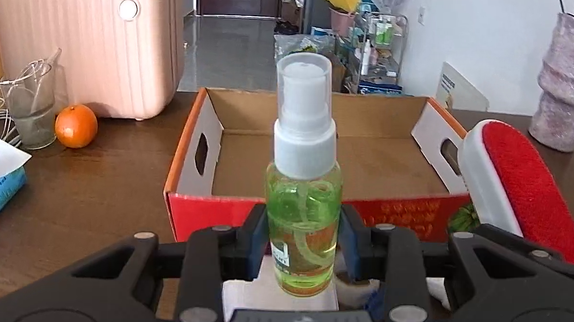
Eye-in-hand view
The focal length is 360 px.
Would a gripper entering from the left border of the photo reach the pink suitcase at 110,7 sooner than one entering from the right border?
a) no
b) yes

b

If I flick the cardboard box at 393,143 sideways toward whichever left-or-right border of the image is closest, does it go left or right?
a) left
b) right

b

